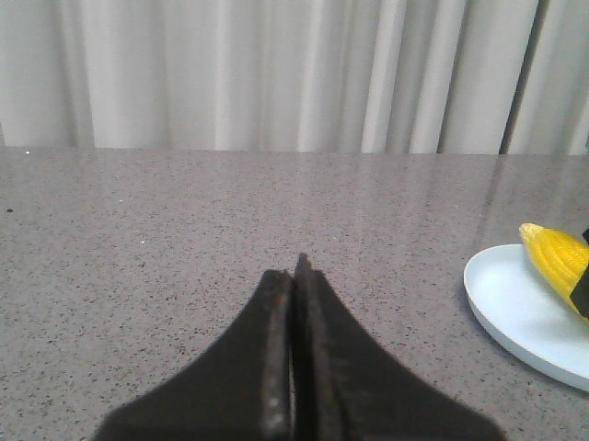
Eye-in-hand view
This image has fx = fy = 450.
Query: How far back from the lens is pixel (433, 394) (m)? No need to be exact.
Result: around 0.07m
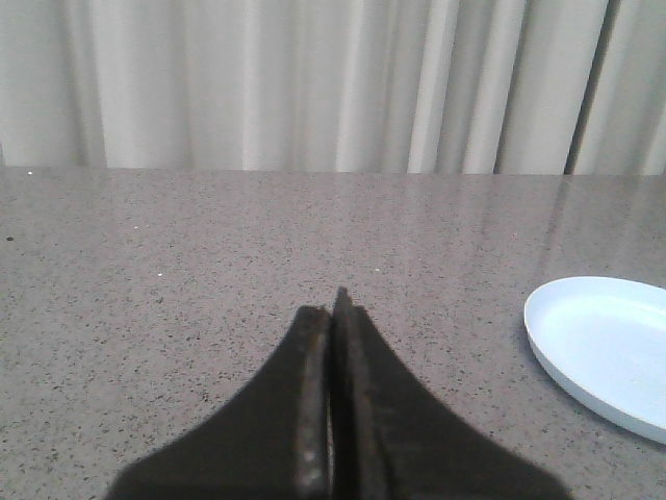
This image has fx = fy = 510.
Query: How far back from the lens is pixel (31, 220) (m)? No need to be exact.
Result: around 0.54m
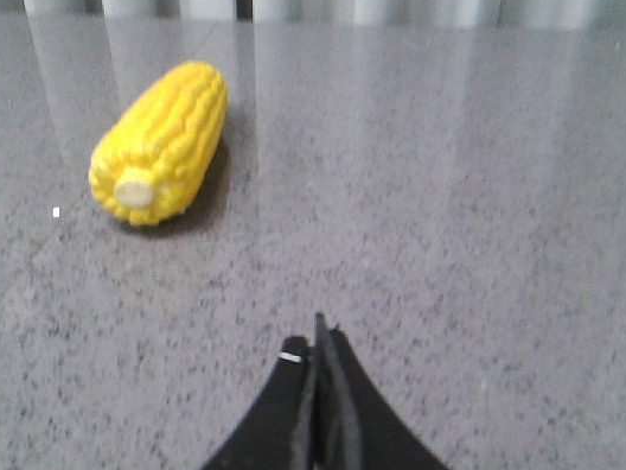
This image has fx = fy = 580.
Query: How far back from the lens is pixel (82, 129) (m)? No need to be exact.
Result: around 0.39m
